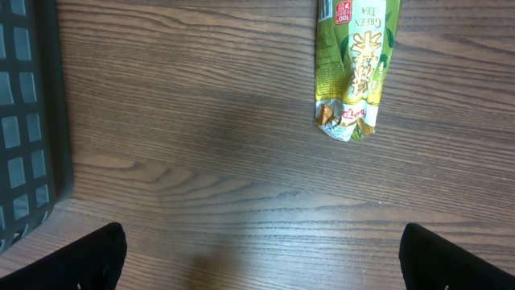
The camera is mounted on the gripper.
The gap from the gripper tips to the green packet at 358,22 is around 0.17 m.
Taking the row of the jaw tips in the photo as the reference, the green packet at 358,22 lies above it.
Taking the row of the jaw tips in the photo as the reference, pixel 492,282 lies below it.
